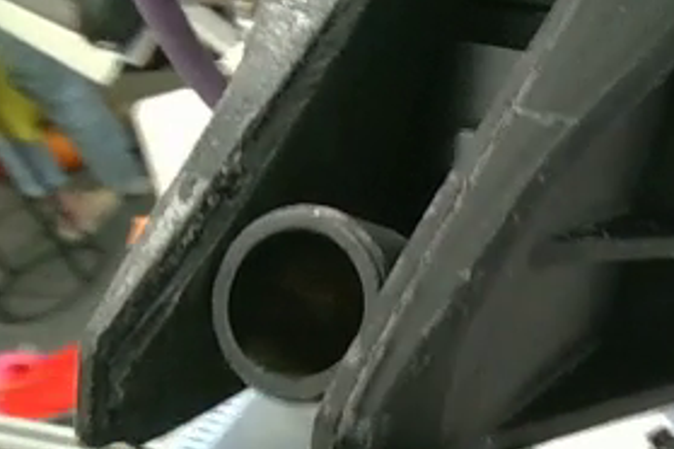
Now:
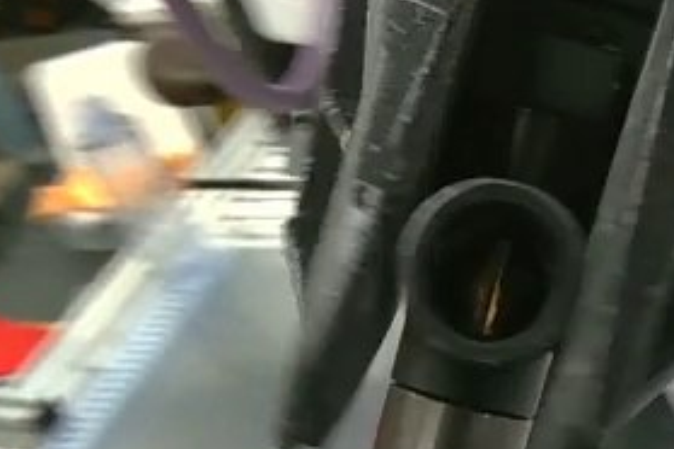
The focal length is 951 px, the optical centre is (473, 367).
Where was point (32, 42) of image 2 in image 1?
[137, 78]
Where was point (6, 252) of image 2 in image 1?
[103, 277]
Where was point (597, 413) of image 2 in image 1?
moved
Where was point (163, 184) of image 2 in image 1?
hidden
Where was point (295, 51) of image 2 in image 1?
hidden
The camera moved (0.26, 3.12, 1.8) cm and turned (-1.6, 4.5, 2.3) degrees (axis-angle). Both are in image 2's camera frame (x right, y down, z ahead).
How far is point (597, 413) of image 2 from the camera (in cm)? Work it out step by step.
Same point in image 1: it moved, so can't triangulate
Estimated depth ≈ 10.1 cm
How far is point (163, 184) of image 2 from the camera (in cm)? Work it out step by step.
Same point in image 1: hidden, so can't triangulate
Estimated depth ≈ 80.5 cm
